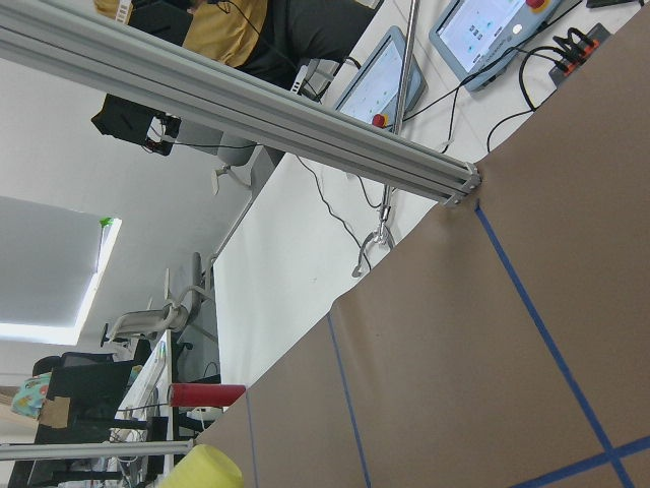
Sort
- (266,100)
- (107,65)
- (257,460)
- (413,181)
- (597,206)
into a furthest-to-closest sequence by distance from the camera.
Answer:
1. (257,460)
2. (413,181)
3. (597,206)
4. (266,100)
5. (107,65)

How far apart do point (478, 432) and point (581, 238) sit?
279 millimetres

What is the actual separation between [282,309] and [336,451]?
0.541 metres

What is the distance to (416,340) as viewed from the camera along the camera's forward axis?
0.734 m

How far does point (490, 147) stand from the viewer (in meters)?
0.809

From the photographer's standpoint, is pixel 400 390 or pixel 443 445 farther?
pixel 400 390

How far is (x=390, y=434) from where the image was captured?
744mm

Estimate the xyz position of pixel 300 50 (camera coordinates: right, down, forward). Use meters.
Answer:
(-0.084, -0.620, 1.515)

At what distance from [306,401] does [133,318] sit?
216.4 cm

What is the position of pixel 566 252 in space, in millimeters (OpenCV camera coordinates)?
(284, 12, 556)

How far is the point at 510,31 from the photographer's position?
783mm

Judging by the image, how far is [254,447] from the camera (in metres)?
1.113

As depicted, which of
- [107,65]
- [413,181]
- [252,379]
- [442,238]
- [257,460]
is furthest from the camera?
[252,379]

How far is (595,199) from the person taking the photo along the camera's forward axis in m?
0.537

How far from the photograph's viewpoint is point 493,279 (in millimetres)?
636

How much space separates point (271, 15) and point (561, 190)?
1220 millimetres

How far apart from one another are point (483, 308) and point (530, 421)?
150 mm

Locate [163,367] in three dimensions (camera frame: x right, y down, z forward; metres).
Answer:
(-0.763, 0.584, 2.195)

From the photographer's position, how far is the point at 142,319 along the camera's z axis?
284.2cm

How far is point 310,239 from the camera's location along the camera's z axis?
1.277 m

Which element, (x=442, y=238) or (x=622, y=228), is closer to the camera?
(x=622, y=228)

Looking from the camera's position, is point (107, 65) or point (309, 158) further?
point (309, 158)

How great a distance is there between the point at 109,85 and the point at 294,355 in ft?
2.376
